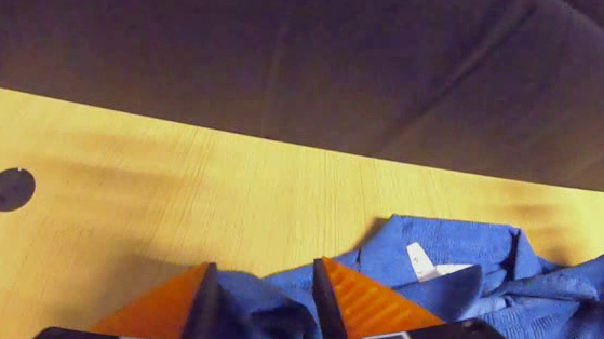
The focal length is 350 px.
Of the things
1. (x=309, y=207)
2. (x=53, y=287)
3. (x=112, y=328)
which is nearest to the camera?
(x=112, y=328)

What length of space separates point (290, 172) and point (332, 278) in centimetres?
23.3

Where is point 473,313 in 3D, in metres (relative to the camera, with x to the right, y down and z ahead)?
(0.168, 0.160, 0.277)

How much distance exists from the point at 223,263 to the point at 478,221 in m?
0.272

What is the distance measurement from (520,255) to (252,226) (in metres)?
0.301

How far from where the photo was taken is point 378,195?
36.4 centimetres

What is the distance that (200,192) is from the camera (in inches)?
12.79

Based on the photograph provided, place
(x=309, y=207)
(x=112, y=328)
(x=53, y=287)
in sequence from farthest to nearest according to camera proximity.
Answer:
(x=309, y=207), (x=53, y=287), (x=112, y=328)

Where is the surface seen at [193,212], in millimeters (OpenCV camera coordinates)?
(-100, 47, 311)

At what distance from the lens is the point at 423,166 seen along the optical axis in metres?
0.390

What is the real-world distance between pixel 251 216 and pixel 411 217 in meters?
0.159

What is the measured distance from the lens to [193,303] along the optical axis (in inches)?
4.19

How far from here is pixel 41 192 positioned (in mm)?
277

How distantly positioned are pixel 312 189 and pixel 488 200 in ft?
0.765

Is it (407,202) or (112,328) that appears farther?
(407,202)

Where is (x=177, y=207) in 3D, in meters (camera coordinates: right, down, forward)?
(-0.116, 0.043, 0.310)

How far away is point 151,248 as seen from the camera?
11.03 inches

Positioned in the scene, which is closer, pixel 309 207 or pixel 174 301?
pixel 174 301

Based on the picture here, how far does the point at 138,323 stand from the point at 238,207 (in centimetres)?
23.7

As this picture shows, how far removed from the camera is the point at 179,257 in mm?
281

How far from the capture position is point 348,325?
0.094m

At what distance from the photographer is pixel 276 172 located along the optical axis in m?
0.354
